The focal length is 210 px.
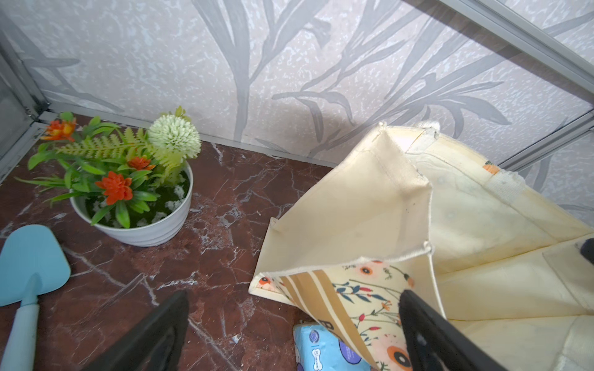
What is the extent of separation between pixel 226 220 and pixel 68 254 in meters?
0.222

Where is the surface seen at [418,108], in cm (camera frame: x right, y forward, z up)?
(29.0, 49.3, 17.0)

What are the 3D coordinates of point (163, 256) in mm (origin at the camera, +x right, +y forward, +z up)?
(-215, 338, -109)

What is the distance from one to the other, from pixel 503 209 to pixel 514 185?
1.30 inches

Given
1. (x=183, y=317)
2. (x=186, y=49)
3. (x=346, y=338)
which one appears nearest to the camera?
(x=183, y=317)

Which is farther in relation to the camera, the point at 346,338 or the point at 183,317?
the point at 346,338

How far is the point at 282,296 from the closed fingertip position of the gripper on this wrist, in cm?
30.3

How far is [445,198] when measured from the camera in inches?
12.50

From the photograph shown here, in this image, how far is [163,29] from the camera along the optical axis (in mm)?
340

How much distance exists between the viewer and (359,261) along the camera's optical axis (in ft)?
0.596

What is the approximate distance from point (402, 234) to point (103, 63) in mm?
538

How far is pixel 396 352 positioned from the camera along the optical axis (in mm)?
208

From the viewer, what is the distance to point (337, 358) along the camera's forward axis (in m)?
0.296

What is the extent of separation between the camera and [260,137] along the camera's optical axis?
534mm

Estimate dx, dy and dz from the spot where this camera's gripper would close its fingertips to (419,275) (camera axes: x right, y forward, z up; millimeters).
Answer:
(90, 56, -12)

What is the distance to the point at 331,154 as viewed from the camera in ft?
1.959

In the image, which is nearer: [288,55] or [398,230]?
[398,230]

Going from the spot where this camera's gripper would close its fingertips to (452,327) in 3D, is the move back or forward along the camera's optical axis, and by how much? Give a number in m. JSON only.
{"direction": "back", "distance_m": 0.024}

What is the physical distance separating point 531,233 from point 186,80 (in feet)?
1.981

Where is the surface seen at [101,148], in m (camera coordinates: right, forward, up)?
(-0.195, 0.208, 0.033)

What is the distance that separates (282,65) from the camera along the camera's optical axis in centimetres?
39.8

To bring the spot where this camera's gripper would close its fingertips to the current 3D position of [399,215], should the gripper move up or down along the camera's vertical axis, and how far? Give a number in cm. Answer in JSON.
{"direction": "up", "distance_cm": 2.4}

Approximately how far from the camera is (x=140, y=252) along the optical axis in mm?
331

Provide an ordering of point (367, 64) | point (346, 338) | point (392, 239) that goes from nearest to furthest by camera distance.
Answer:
point (392, 239)
point (346, 338)
point (367, 64)

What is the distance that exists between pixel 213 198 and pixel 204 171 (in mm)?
64

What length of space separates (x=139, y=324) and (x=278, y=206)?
386 millimetres
